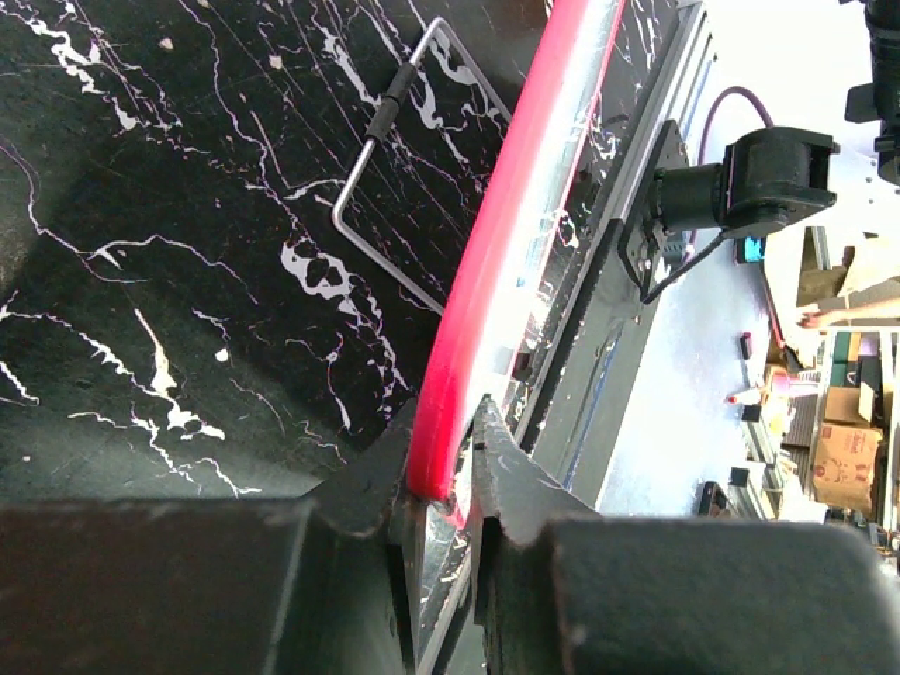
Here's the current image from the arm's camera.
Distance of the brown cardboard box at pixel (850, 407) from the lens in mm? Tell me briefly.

Maybe 3339 mm.

